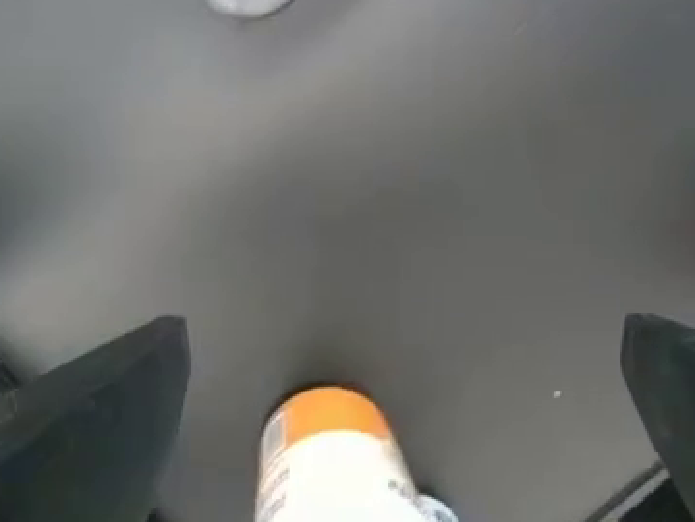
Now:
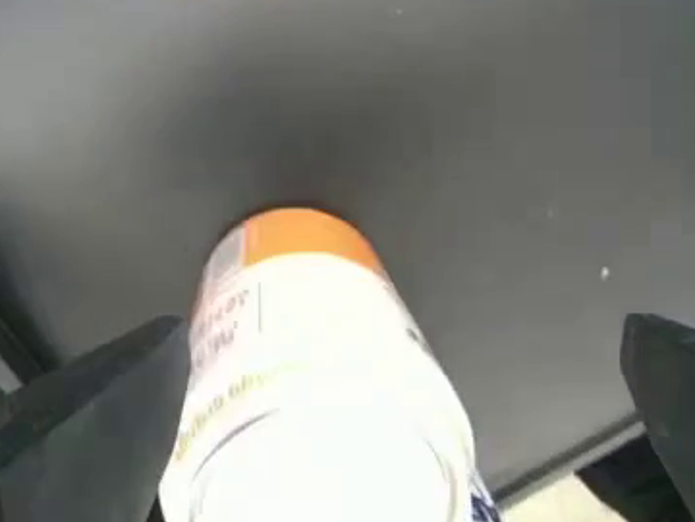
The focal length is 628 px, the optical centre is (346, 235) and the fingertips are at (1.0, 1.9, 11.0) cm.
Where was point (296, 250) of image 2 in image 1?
[322, 430]
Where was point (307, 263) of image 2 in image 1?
[330, 441]
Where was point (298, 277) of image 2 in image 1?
[323, 456]
